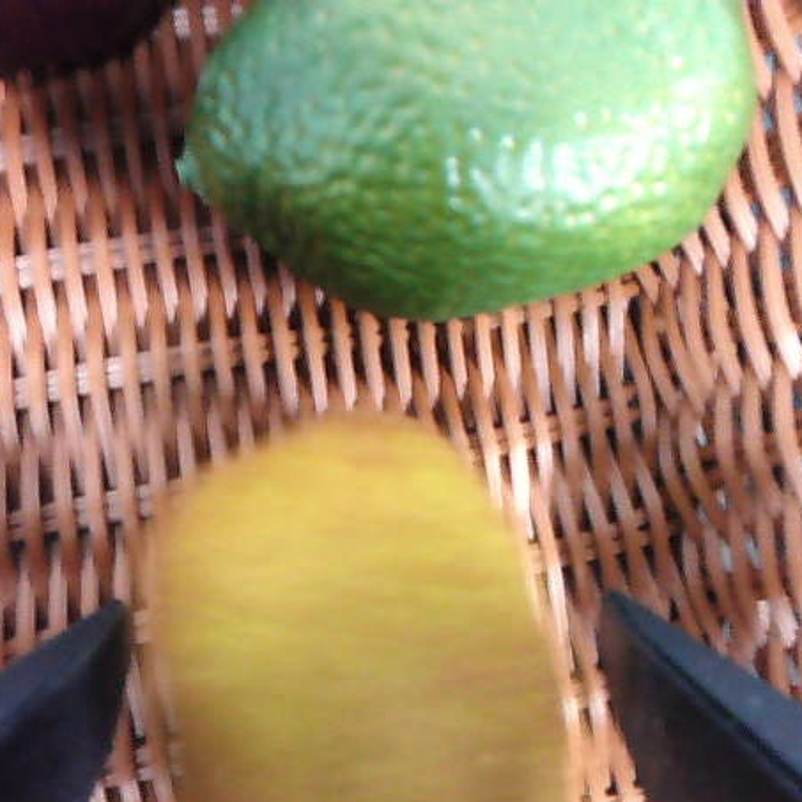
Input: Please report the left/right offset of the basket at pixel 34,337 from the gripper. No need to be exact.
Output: Taken left-right from the claw, the basket at pixel 34,337 is located 6 centimetres to the left.
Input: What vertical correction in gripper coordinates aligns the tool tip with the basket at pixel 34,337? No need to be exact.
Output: The up/down offset of the basket at pixel 34,337 from the tool axis, in the gripper frame, is 4 centimetres up.
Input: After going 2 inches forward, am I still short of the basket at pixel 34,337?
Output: No
